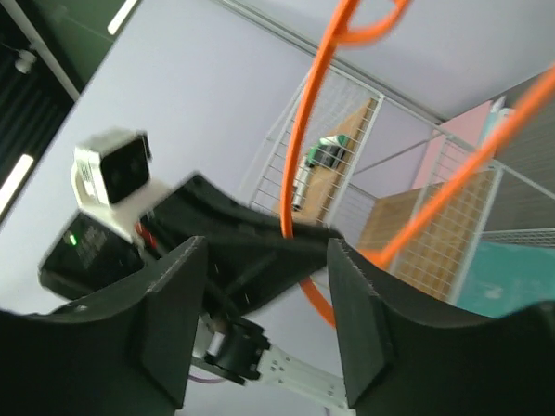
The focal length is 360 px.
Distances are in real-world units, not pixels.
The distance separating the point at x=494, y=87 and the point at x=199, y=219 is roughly 948 mm.
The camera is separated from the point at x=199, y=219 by 240 mm.
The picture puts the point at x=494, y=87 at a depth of 908 mm.
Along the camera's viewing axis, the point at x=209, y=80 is 948 mm out.
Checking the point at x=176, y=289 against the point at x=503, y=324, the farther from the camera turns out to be the point at x=176, y=289.
